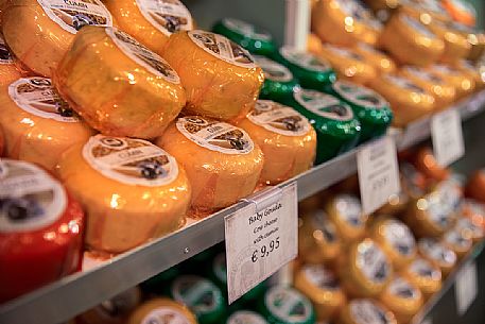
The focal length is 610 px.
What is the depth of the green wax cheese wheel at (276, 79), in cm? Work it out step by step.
Opposite edges: (254, 55), (287, 104)
Physical size ≈ 10.0 cm
Size in pixels = √((287 − 254)² + (104 − 55)²) = 59 px
Depth = focal length × physical size / size in pixels = 610 × 10.0 / 59 = 103.4 cm
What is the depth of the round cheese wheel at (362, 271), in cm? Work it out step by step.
Opposite edges: (366, 237), (366, 296)
Physical size ≈ 14.7 cm
Size in pixels = 296 − 237 = 59 px
Depth = focal length × physical size / size in pixels = 610 × 14.7 / 59 = 152.0 cm
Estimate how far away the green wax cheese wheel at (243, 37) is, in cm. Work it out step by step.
Opposite edges: (218, 20), (275, 52)
Physical size ≈ 12.4 cm
Size in pixels = √((275 − 218)² + (52 − 20)²) = 65 px
Depth = focal length × physical size / size in pixels = 610 × 12.4 / 65 = 116.4 cm
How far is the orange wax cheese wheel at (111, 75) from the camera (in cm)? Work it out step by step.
Opposite edges: (66, 51), (171, 122)
Physical size ≈ 14.1 cm
Size in pixels = √((171 − 66)² + (122 − 51)²) = 127 px
Depth = focal length × physical size / size in pixels = 610 × 14.1 / 127 = 67.7 cm
